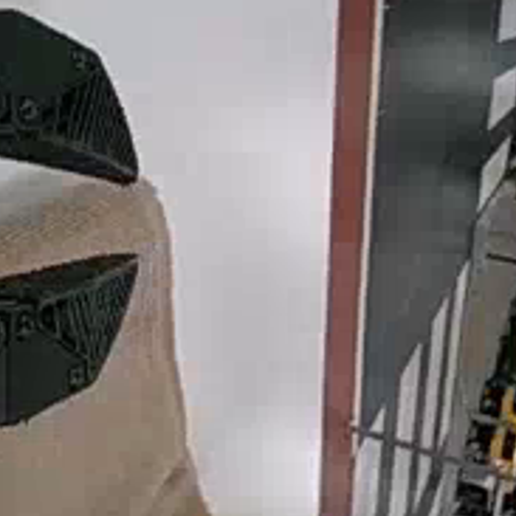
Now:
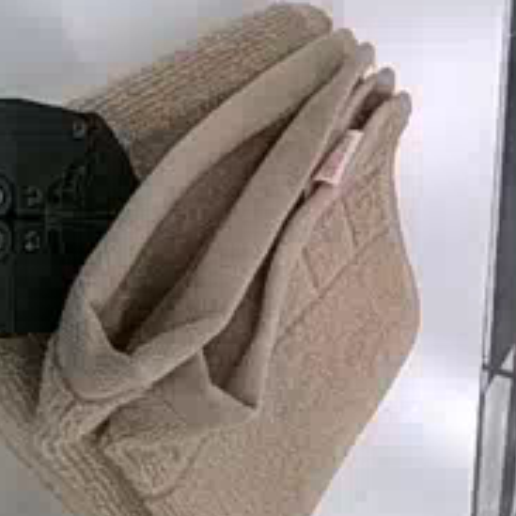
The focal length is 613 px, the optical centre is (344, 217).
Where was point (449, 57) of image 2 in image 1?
[279, 189]
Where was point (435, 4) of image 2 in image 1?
[264, 150]
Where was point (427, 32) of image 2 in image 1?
[256, 173]
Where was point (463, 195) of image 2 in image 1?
[296, 300]
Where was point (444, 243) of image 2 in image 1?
[278, 343]
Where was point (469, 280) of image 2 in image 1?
[305, 371]
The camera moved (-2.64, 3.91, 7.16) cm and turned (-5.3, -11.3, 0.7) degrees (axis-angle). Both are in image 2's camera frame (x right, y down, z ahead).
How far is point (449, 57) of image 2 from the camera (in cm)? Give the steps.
In image 1: (279, 189)
Lens distortion: small
Without the rotation = (279, 189) rotated by (5.3, 11.3, -0.7) degrees = (400, 132)
Disparity in y = 132 − 57 = 75 px
Pixels from centre = 132 − 217 = -85 px
Depth = (focal length × move down − pixels from centre × move ahead) ÷ disparity = (613 × 3.91 − (-85) × 7.16) ÷ 75 = (2396.83 − (-608.6)) ÷ 75 = 3005.43 ÷ 75 = 40.1 cm
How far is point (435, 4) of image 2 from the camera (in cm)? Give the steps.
In image 1: (264, 150)
Lens distortion: small
Without the rotation = (264, 150) rotated by (5.3, 11.3, -0.7) degrees = (384, 93)
Disparity in y = 93 − 4 = 89 px
Pixels from centre = 93 − 217 = -124 px
Depth = (focal length × move down − pixels from centre × move ahead) ÷ disparity = (613 × 3.91 − (-124) × 7.16) ÷ 89 = (2396.83 − (-887.84)) ÷ 89 = 3284.67 ÷ 89 = 36.9 cm
